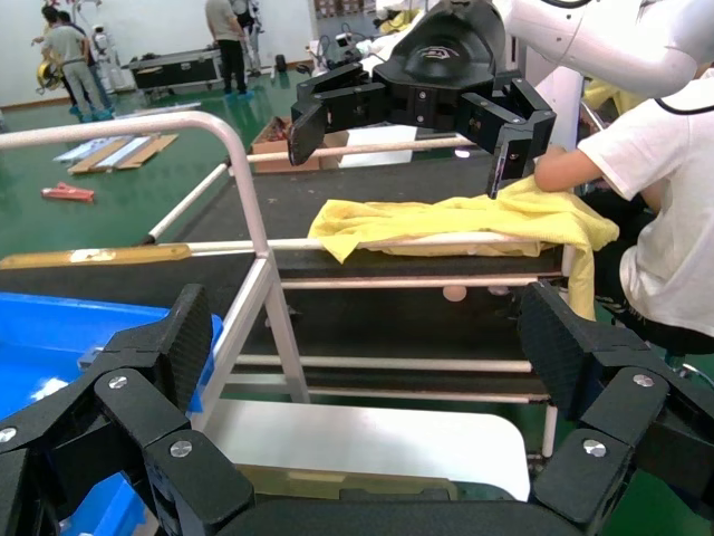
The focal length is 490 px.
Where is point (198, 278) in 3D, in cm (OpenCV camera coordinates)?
(-25.4, 1.7, 76.4)

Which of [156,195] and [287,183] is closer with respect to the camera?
[287,183]

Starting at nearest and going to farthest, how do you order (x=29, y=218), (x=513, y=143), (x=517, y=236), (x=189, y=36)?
(x=513, y=143)
(x=517, y=236)
(x=29, y=218)
(x=189, y=36)

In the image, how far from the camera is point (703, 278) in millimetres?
1253

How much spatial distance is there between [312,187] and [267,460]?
3.641 ft

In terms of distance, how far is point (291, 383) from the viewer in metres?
0.975

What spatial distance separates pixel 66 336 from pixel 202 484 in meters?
0.616

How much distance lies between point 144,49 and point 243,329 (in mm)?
6903

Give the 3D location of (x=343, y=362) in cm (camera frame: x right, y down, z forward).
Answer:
(-4.2, 27.8, 142.7)

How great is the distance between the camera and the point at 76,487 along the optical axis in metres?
0.098

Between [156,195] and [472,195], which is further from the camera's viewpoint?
[156,195]

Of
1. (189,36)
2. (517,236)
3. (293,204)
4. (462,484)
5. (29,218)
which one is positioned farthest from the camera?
(189,36)

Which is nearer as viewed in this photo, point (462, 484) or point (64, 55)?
point (462, 484)

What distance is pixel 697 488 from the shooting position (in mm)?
102

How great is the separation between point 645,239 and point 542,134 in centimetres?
123.8

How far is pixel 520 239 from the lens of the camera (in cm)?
113.4

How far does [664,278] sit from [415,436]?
918 millimetres

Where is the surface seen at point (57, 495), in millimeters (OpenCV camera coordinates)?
(-61, 47, 96)

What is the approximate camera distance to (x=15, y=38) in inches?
232.90

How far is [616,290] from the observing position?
141.1cm

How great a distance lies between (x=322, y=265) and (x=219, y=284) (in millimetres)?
502

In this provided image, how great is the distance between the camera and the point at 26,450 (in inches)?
3.35

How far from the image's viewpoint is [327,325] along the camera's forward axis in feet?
5.148
